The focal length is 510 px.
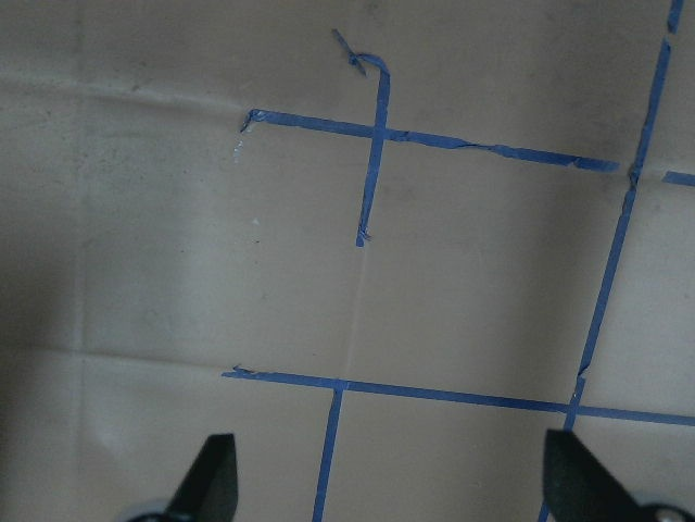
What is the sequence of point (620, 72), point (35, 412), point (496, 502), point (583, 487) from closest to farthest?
point (583, 487) < point (620, 72) < point (35, 412) < point (496, 502)

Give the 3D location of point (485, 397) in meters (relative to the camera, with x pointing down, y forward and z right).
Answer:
(0.137, 0.507, 0.137)

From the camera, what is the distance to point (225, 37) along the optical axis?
1.373ft

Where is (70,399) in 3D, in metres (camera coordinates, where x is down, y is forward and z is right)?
(0.133, 0.484, -0.269)

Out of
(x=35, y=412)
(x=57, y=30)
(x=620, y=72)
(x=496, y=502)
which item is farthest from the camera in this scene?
(x=496, y=502)

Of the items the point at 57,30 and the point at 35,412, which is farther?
the point at 35,412

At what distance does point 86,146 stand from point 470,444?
1.509 ft

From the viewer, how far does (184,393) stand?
489mm

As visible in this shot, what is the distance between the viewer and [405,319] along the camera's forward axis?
0.484 m

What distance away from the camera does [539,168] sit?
1.501 feet

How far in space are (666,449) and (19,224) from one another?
2.215 ft

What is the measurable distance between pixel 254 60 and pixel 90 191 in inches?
7.20

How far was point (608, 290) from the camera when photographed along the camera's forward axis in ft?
1.603

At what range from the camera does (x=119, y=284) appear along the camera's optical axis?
46.1 cm

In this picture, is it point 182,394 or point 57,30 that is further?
point 182,394

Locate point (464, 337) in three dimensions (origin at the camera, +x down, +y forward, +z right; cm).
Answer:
(7.4, 49.1, 11.1)

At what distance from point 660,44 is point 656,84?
1.32 inches

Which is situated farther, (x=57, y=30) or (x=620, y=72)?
(x=620, y=72)

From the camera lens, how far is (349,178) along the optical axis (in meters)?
0.451

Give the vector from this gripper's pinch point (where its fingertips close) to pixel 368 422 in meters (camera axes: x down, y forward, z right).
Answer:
(0.104, 0.346, 0.007)

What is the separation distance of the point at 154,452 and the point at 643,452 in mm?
506

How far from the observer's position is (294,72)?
428mm

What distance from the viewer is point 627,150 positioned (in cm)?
45.8

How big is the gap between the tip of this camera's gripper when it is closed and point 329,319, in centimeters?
32.1

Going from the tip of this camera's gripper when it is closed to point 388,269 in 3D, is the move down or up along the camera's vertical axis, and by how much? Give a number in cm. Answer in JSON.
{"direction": "up", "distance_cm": 5.0}

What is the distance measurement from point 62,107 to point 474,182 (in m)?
0.361

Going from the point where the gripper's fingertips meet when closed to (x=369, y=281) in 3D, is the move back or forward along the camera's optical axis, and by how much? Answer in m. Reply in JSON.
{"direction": "forward", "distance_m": 0.313}
